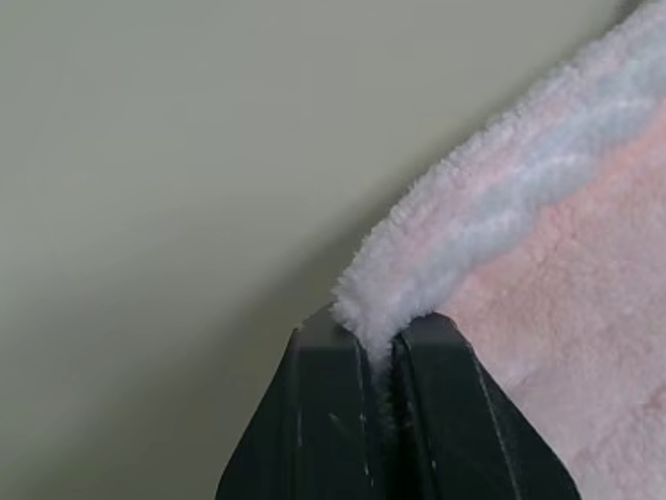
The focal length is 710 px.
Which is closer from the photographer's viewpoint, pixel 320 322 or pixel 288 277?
pixel 320 322

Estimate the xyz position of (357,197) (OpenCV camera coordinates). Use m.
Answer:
(0.005, -0.010, 0.138)

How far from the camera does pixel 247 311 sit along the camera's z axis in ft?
0.444

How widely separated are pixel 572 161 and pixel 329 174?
5.2 centimetres

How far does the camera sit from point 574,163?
10.9 centimetres

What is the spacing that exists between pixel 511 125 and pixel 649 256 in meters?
0.028

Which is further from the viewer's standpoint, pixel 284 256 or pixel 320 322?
pixel 284 256

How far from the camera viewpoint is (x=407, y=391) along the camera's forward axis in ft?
0.239

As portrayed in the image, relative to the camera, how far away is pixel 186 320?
5.48 inches

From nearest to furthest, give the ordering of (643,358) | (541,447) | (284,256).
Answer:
(541,447) → (643,358) → (284,256)

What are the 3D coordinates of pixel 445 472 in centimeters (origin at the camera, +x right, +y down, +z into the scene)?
(1.0, 2.0, 6.4)

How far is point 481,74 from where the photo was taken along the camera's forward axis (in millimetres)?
143

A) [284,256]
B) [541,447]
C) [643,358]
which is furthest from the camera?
[284,256]

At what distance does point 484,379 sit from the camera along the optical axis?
74 mm

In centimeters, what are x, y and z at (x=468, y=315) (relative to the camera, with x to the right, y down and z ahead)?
(1.9, 0.9, 10.3)

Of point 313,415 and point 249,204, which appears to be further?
point 249,204

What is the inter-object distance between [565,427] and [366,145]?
71 mm

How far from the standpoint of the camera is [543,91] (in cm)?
11.3

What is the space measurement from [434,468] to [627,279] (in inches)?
2.18

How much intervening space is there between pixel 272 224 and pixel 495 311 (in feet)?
0.184

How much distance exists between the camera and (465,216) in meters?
0.101

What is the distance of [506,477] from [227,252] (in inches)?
3.56

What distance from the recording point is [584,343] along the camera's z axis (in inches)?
4.01
